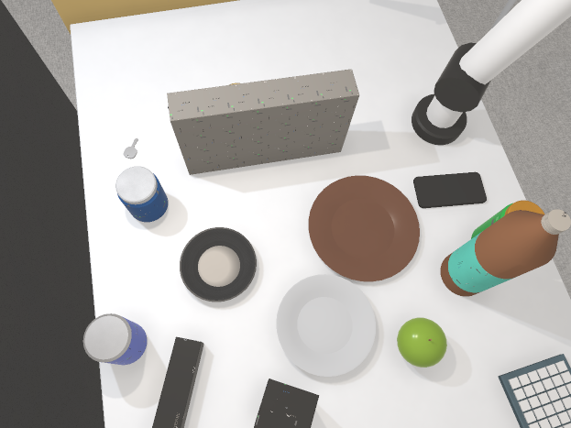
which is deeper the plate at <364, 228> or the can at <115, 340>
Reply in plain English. Out of the plate at <364, 228> and the can at <115, 340>, the one further from the camera is the plate.
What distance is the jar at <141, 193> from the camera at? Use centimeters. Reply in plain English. Relative to the camera, the jar at <141, 193> sits at a depth of 80.2 cm.
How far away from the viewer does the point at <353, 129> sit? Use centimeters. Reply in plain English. The point at <353, 129> lies at roughly 98.7 cm from the camera.
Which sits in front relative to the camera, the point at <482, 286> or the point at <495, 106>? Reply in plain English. Comparing the point at <482, 286> with the point at <495, 106>, the nearer to the camera is the point at <482, 286>.
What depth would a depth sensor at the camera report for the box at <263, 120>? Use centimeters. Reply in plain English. Looking through the camera, the box at <263, 120> is about 79.3 cm away.
